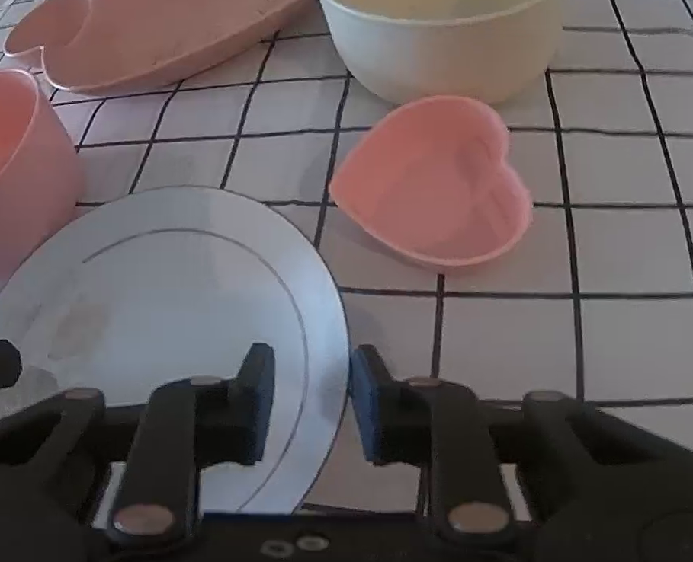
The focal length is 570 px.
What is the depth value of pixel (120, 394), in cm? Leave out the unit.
19.2
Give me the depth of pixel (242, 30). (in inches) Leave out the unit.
9.9
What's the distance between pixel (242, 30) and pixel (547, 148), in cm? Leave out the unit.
15.2
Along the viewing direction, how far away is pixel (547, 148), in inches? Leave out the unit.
8.6
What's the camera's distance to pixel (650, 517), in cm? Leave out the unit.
5.6
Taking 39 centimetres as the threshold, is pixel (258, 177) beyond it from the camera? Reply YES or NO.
NO
